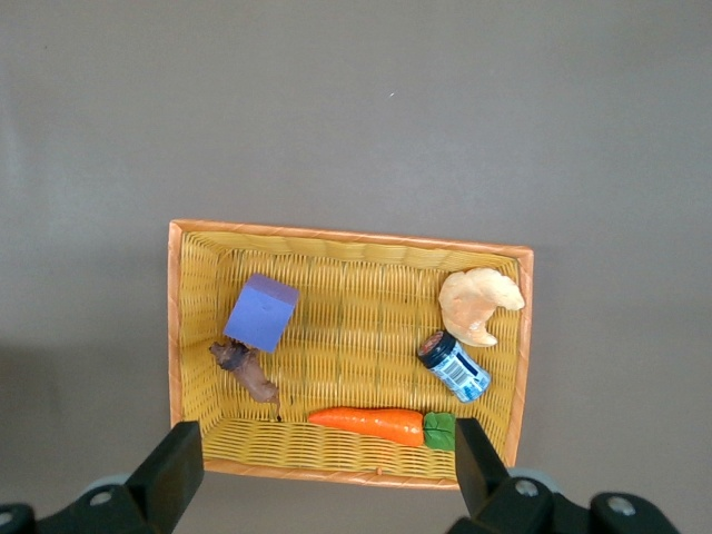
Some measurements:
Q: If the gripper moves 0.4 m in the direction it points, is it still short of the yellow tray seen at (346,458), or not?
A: no
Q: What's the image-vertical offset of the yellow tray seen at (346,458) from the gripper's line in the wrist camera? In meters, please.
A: 0.205 m down
